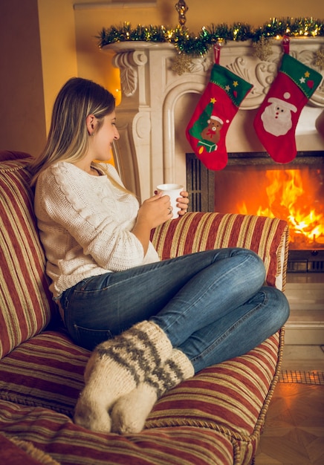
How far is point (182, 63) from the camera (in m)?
2.695
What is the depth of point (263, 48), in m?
2.615
